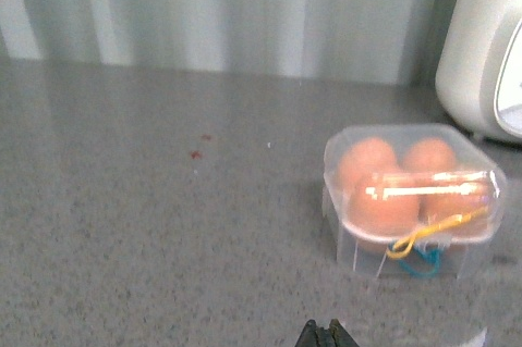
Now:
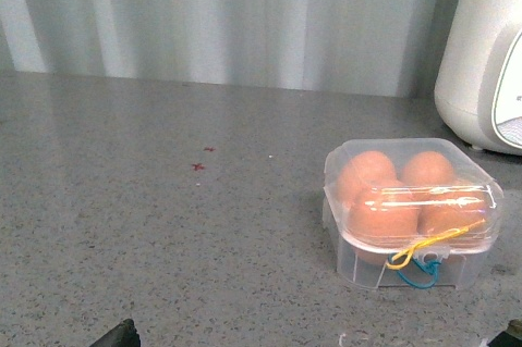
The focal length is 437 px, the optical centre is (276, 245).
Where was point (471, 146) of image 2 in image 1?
[472, 134]
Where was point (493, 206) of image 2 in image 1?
[496, 193]
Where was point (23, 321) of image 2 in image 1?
[17, 310]
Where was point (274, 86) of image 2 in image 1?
[272, 74]
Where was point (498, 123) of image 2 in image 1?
[500, 110]
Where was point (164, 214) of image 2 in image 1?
[160, 203]
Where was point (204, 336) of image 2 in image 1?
[201, 326]
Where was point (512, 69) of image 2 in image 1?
[515, 55]
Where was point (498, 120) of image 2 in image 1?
[500, 107]
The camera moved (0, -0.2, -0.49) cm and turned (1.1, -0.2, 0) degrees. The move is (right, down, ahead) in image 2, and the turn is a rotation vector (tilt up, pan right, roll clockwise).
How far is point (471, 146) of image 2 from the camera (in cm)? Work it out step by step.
In image 1: (472, 134)
Lens distortion: small
Without the rotation = (472, 134) rotated by (-1.1, 0.2, 0) degrees = (473, 143)
Shift in y = 143 - 146 = -3 px, too small to triangulate
Estimated depth ~ 51.0 cm
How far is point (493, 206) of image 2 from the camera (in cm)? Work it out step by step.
In image 1: (496, 193)
Lens distortion: small
Without the rotation = (496, 193) rotated by (-1.1, 0.2, 0) degrees = (497, 201)
Shift in y = 201 - 206 = -5 px, too small to triangulate
Estimated depth ~ 25.0 cm
